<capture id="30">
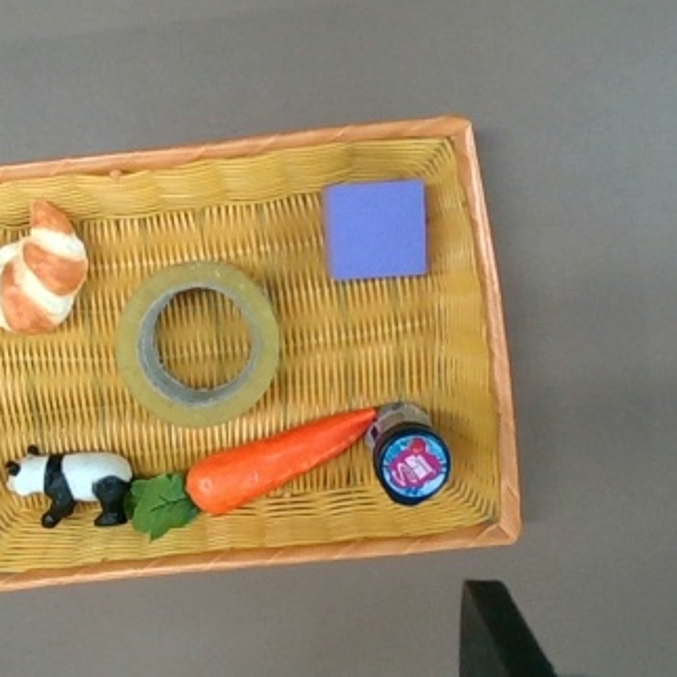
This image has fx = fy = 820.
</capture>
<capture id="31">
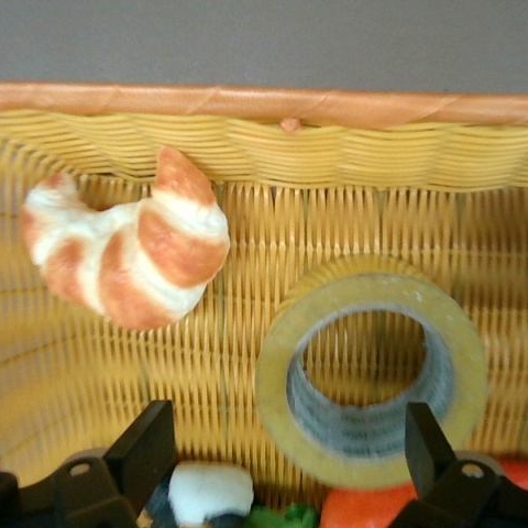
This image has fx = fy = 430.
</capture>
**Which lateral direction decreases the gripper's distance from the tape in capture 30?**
left

